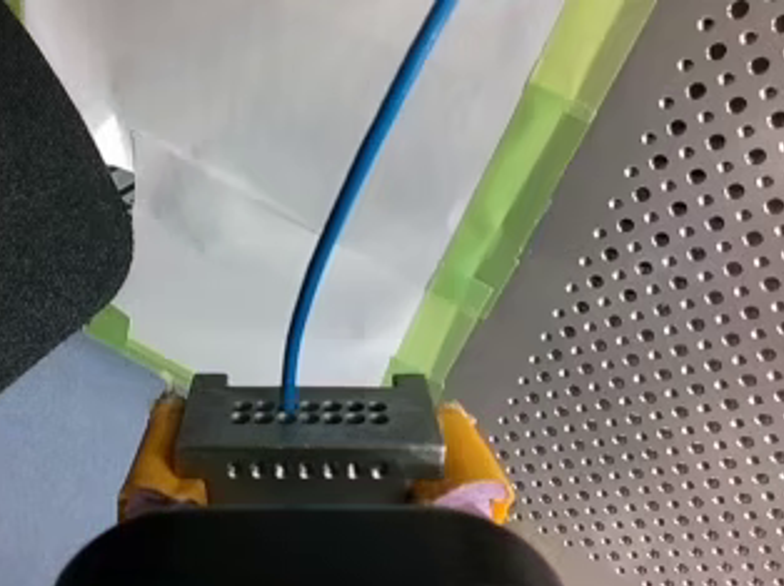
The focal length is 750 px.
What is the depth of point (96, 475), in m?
0.82
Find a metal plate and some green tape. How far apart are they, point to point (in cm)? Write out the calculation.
Metal plate: pixel (637, 370), depth ≈ 46.8 cm
Green tape: pixel (503, 235), depth ≈ 46.6 cm
Offset across the image ≈ 11.8 cm
Depth offset = 46.8 - 46.6 = 0.2 cm
Straight-line distance = sqrt(offset across the image^2 + depth offset^2) = sqrt(11.8^2 + 0.2^2) = 11.8 cm
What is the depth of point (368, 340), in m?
0.56
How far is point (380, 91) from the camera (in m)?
0.47
